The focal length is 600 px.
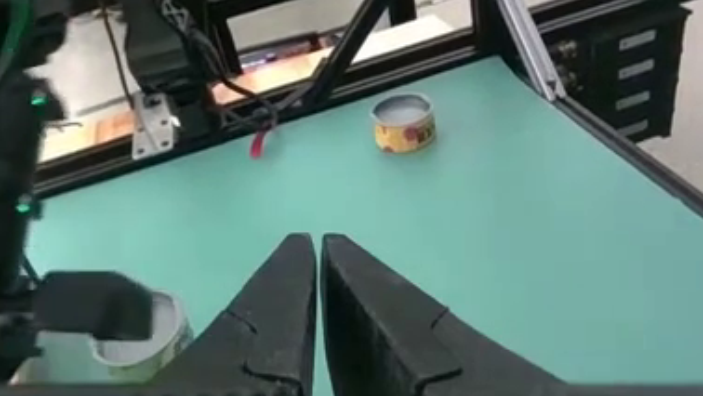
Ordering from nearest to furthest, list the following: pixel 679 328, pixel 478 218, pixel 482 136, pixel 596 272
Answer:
pixel 679 328 < pixel 596 272 < pixel 478 218 < pixel 482 136

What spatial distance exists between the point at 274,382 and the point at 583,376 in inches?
15.36

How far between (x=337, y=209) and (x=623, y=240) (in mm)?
234

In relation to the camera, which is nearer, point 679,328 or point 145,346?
point 145,346

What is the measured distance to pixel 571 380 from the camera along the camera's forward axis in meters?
0.405

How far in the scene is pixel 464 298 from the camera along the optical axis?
0.471 meters

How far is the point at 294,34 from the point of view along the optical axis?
2.056 metres

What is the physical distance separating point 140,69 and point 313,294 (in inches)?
23.23

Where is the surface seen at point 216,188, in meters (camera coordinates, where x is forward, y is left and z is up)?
(0.632, 0.145, 0.010)

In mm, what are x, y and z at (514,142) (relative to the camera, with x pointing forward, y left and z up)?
(610, -154, 55)

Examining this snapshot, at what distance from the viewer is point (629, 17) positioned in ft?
2.519

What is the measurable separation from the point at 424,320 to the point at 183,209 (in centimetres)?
56.8

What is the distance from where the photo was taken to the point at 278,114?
70.8 centimetres

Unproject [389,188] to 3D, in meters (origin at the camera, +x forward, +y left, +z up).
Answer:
(0.587, -0.034, 0.010)

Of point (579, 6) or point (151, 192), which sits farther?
point (579, 6)

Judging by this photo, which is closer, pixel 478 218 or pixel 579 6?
pixel 478 218

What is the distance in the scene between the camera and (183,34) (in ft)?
1.978

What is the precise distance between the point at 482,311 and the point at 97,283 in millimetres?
292

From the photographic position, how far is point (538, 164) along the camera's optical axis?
580 mm

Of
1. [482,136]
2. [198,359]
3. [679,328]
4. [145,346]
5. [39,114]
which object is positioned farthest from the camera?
[482,136]

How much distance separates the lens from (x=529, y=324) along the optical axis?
1.457ft

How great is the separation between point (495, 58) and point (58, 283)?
0.608 metres

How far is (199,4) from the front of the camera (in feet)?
3.286
